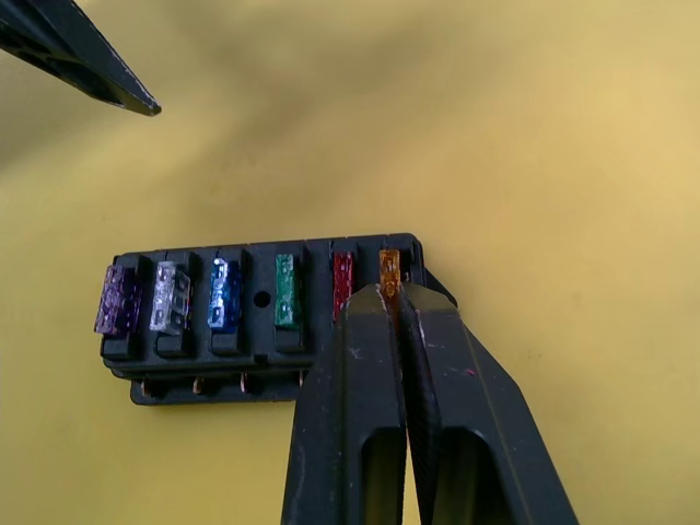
Can you see the small black plastic fuse box? Reply YES or NO.

YES

If I'm looking through this camera, how far away is the point at (207, 216)?

It's about 0.168m away.

